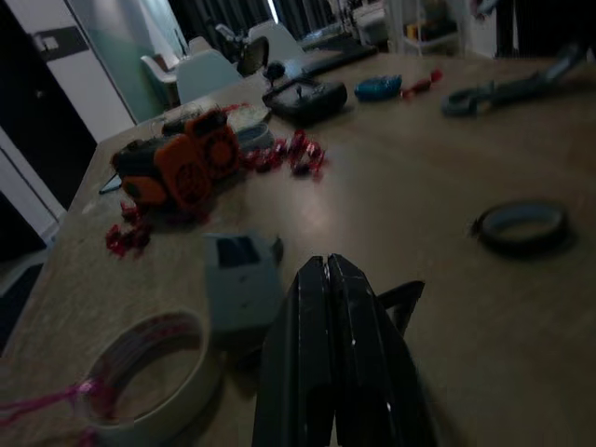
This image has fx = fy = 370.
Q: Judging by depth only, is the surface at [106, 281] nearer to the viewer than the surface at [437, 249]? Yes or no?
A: No.
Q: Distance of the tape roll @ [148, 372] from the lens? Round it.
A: That's 10 in.
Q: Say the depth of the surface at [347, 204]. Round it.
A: Approximately 14 in.
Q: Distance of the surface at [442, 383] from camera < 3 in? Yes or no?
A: No.
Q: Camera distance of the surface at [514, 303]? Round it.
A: Depth: 8 in.
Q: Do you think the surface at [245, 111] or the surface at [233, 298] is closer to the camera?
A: The surface at [233, 298] is closest.
